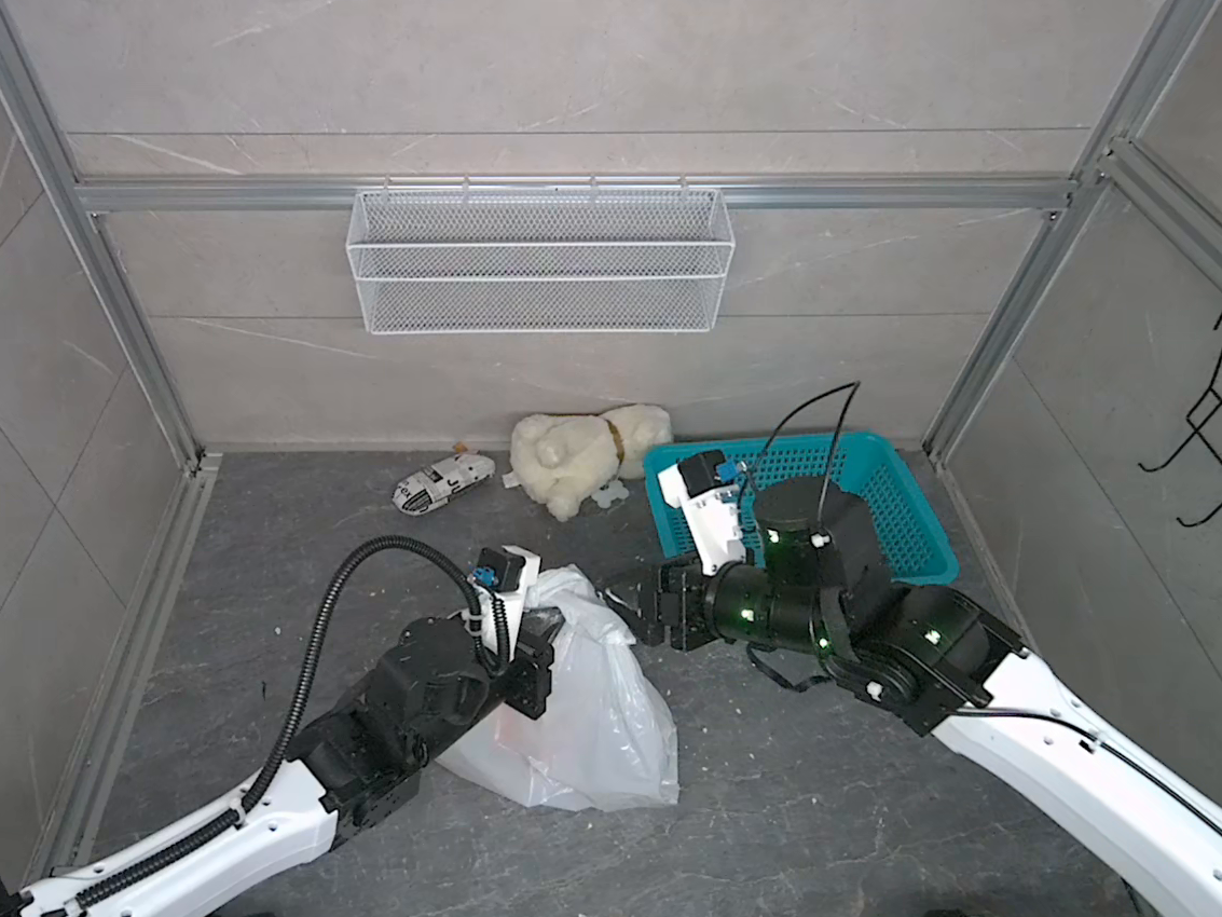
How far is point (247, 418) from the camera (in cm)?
124.1
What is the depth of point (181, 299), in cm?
107.4
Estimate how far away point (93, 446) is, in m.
1.01
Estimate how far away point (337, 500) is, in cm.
117.2
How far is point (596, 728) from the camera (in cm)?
79.8
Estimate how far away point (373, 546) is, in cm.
56.3
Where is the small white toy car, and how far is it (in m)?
(426, 489), 1.130 m
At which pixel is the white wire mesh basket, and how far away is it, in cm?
(574, 273), 95.7 cm
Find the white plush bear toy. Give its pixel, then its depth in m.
(560, 461), 1.065 m
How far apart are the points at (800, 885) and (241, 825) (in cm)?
60.5
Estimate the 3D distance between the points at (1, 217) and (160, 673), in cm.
54.8
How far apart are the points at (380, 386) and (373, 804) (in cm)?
75.7
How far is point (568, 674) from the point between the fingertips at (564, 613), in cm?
6.5
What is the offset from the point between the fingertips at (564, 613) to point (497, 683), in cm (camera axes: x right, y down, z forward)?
-6.0, 4.6, -9.7
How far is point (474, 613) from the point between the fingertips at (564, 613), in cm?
14.2
